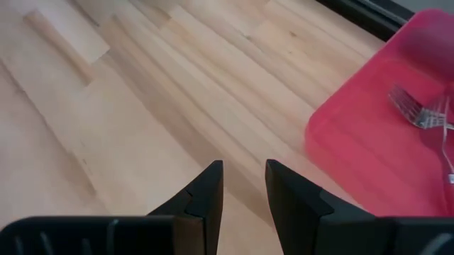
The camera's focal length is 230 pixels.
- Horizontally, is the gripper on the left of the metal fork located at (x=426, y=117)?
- Yes.
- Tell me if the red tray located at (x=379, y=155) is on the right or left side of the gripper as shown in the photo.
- Right.
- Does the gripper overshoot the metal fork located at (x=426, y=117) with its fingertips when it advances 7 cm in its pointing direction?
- No.
